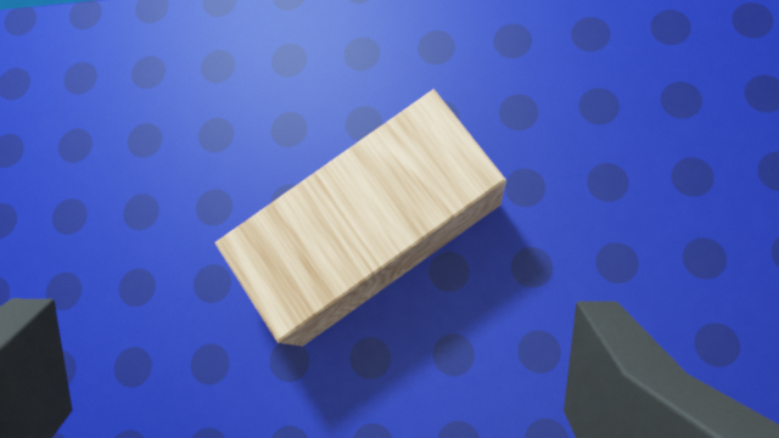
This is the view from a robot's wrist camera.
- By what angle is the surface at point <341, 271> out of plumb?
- 90 deg.
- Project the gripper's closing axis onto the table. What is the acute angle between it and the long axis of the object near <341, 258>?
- 35 deg.
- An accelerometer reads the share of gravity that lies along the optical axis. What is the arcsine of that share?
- 76 deg.
